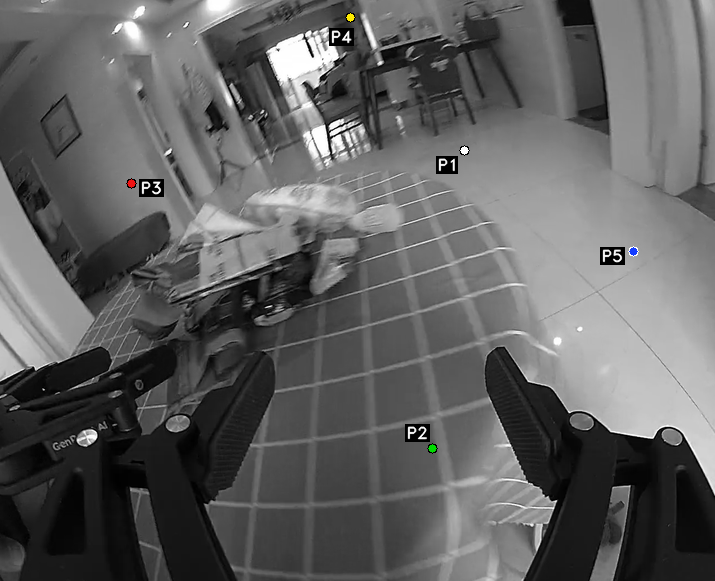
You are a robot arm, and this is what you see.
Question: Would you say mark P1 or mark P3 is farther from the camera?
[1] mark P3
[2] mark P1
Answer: 1

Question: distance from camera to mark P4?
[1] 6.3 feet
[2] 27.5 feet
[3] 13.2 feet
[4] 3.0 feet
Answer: 3

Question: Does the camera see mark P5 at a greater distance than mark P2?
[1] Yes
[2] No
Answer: 1

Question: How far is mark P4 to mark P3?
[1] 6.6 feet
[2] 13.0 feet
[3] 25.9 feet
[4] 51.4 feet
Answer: 2

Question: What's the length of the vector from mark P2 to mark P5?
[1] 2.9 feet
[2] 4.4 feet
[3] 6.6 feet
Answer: 2

